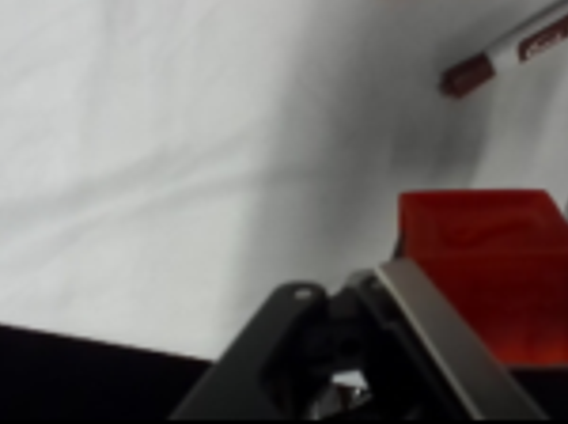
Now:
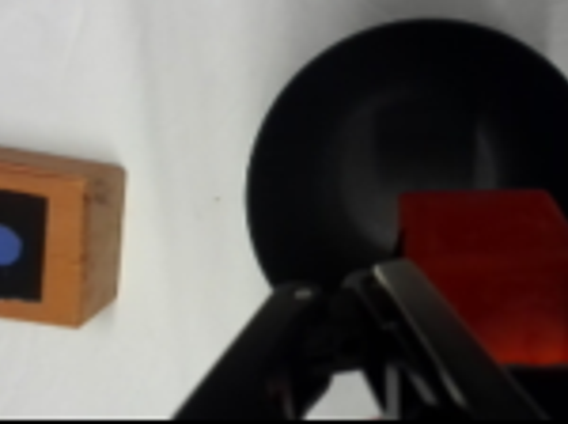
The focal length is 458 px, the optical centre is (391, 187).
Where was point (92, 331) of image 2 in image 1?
out of view
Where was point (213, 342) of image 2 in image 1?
out of view
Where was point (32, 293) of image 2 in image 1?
out of view
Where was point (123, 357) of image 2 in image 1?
out of view
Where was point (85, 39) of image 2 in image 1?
out of view
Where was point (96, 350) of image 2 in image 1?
out of view
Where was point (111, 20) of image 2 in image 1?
out of view
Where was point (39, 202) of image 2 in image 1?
out of view
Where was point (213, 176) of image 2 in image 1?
out of view
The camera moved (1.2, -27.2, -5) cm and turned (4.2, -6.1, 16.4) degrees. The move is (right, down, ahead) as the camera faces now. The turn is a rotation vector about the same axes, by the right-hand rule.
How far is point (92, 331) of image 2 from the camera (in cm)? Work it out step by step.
Match in image 1: out of view, so can't triangulate
Depth ~ 29.1 cm
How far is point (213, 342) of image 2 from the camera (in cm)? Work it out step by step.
Match in image 1: out of view, so can't triangulate
Depth ~ 29.5 cm
